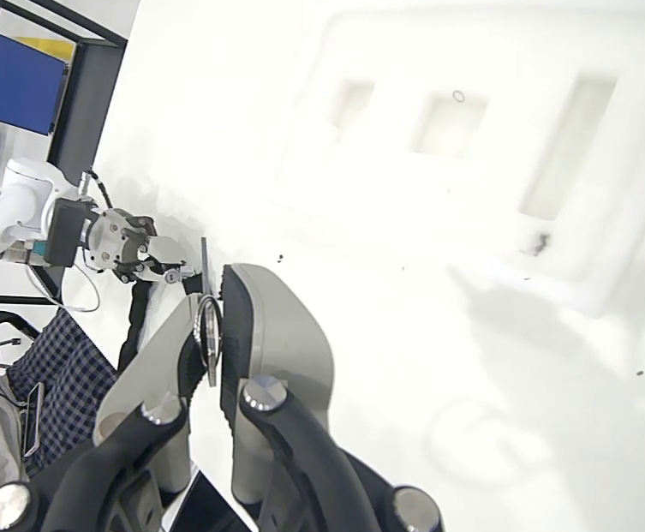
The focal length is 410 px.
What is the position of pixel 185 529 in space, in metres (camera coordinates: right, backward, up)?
(-0.306, -0.848, -0.605)

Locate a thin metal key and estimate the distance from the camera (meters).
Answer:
(208,321), 0.109 meters

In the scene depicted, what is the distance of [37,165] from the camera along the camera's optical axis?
46.8 cm

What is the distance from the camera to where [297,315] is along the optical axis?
0.328ft

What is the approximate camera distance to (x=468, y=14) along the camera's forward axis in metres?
0.36

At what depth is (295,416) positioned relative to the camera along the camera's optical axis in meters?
0.08

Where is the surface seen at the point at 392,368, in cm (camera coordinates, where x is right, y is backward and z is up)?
(6.1, -38.7, -9.3)

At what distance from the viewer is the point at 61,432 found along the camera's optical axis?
0.70 m

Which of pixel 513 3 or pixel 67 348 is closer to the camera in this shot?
pixel 513 3

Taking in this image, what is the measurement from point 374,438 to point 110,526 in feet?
1.19

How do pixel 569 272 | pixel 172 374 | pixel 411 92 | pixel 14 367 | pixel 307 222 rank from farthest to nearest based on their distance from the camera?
pixel 14 367 > pixel 307 222 > pixel 411 92 > pixel 569 272 > pixel 172 374

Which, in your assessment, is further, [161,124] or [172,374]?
[161,124]

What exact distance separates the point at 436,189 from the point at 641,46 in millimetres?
150

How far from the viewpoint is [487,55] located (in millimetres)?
347

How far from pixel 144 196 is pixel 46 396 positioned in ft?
1.69

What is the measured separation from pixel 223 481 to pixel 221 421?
0.246ft

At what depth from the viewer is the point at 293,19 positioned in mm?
471

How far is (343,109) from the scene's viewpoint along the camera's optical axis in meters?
0.40
